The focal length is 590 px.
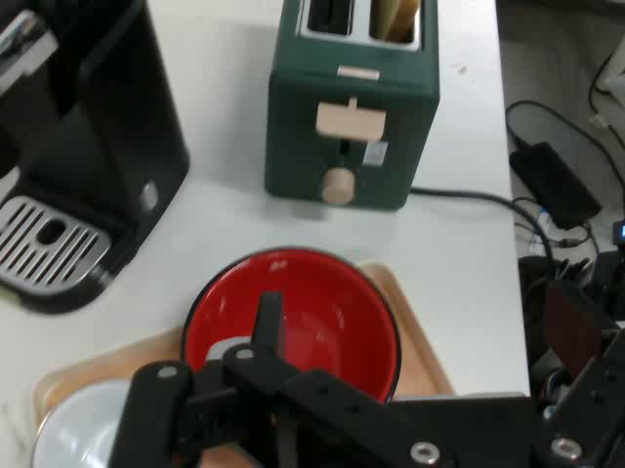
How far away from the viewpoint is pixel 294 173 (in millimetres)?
516

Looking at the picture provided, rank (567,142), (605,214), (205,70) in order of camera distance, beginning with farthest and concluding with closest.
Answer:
(567,142), (605,214), (205,70)

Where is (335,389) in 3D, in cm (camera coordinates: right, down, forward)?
(0.4, 3.0, 11.3)

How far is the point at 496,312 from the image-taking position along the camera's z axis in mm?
514

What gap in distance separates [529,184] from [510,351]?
87.7 centimetres

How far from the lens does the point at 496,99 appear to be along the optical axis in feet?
2.12

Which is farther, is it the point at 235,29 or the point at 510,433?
the point at 235,29

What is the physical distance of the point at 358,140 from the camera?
47.0 centimetres

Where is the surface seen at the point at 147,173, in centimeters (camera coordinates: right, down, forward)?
(-13.5, -4.9, 48.4)

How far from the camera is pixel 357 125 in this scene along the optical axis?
0.42 meters

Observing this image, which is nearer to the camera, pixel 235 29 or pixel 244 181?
pixel 244 181

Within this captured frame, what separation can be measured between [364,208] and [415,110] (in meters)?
0.14

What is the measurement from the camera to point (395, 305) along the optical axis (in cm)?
50.8

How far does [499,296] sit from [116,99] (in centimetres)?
35.2

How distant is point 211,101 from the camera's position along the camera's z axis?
61.4 cm

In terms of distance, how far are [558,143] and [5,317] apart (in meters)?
1.25

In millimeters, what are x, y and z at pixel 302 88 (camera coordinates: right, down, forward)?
(-8, -105, 428)

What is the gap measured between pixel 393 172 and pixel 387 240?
0.07 metres

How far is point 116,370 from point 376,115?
27.8cm

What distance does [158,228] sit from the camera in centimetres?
53.0

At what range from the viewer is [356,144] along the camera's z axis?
1.554 feet

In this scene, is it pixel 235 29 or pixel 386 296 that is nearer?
pixel 386 296

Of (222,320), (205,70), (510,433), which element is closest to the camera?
(510,433)
